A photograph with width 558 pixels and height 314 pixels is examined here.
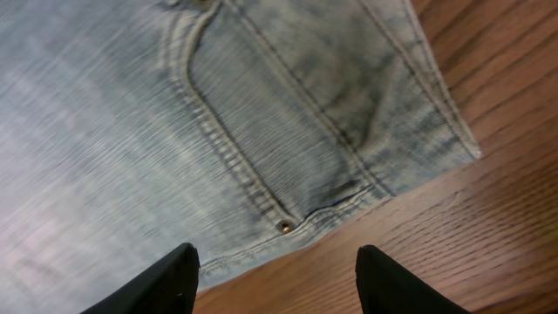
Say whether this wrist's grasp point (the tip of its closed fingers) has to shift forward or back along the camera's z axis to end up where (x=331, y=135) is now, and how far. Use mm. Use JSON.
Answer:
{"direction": "forward", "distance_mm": 32}

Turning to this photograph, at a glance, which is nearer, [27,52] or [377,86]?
[377,86]

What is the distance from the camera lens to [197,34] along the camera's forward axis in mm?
117

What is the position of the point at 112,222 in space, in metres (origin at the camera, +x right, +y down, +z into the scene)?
(-0.104, 0.042, 0.177)

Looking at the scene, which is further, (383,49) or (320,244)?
(320,244)

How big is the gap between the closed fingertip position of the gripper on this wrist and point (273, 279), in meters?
0.098

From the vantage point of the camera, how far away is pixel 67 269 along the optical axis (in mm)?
206

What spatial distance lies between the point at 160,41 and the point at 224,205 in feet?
0.284

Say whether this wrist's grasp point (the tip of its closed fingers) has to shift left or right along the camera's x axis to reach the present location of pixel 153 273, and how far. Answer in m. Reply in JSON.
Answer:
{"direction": "left", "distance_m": 0.031}

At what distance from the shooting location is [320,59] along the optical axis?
11.4cm

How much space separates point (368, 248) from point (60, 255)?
0.219 metres

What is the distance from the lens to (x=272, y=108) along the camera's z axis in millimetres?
127

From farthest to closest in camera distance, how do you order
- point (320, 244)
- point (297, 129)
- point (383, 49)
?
point (320, 244)
point (297, 129)
point (383, 49)

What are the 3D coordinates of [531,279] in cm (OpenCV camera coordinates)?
(14.0, 6.8, 15.4)

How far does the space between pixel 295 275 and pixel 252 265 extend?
28mm

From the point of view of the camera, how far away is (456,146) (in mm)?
109

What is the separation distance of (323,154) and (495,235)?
102 millimetres

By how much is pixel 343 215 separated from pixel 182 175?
3.42 inches

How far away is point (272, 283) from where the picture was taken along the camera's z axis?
7.21 inches

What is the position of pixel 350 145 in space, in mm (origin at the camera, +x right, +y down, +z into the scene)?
(33, -5, 125)

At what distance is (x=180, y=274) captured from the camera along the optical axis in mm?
79

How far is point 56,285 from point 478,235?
0.291 metres

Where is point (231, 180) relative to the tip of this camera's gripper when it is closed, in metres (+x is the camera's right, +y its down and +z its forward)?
(-0.023, -0.022, 0.053)

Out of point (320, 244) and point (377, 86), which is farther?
point (320, 244)

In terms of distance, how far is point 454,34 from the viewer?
110mm

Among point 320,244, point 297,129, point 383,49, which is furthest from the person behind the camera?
point 320,244

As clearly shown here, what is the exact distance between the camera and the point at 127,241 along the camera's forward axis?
18.2 cm
